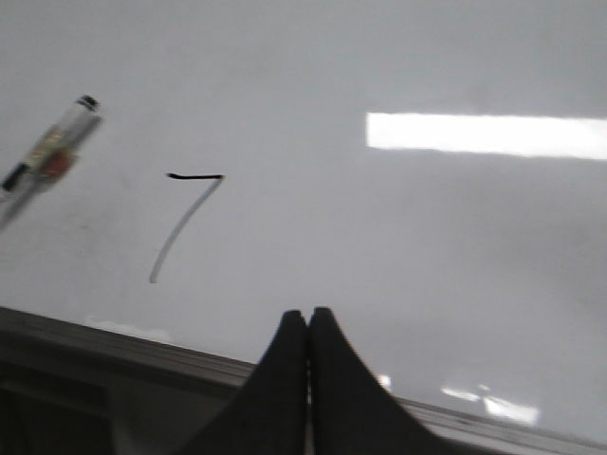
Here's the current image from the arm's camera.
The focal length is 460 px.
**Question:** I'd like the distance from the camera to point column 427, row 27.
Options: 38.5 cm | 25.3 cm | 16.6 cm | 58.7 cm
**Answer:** 38.5 cm

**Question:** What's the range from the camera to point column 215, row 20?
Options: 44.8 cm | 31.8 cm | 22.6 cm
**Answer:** 44.8 cm

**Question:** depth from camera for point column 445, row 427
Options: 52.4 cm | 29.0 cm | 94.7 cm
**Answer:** 29.0 cm

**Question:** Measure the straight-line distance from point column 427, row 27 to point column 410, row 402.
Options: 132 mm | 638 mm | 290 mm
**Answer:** 290 mm

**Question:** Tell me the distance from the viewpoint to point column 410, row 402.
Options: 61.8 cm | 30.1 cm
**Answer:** 30.1 cm

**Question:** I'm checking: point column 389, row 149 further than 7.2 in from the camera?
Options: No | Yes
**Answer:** Yes

